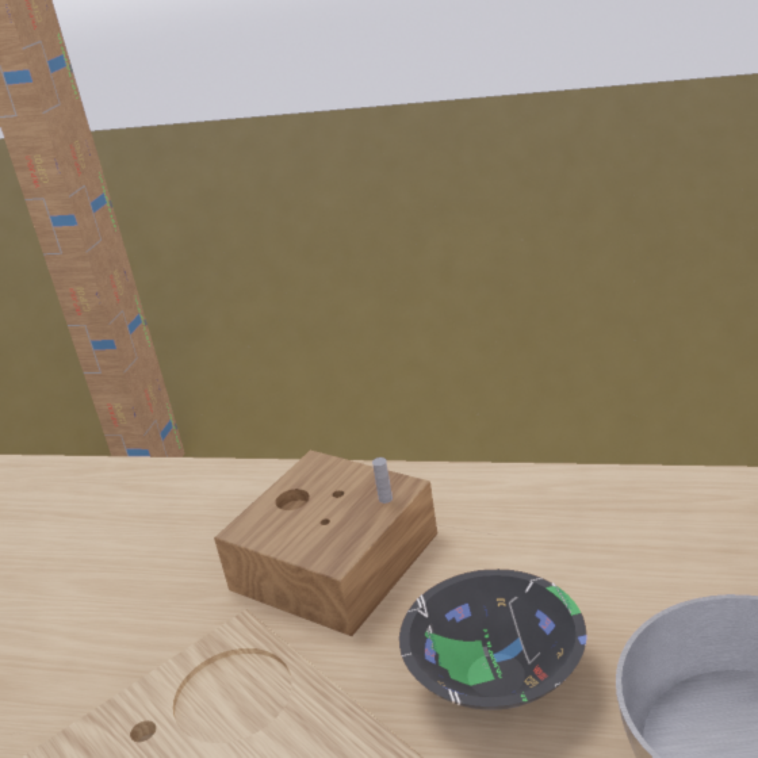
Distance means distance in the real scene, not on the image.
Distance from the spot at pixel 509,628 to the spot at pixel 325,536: 4 inches
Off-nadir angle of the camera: 61 degrees
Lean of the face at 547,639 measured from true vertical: 43 degrees
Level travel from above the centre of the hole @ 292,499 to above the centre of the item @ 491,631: 6 inches
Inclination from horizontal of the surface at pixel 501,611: 47 degrees
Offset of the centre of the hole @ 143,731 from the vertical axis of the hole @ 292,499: 5 inches
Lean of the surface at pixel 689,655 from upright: 17 degrees
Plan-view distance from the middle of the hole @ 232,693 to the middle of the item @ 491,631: 5 inches
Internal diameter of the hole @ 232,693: 2 inches
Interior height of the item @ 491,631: 1 inch
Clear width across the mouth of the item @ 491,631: 3 inches
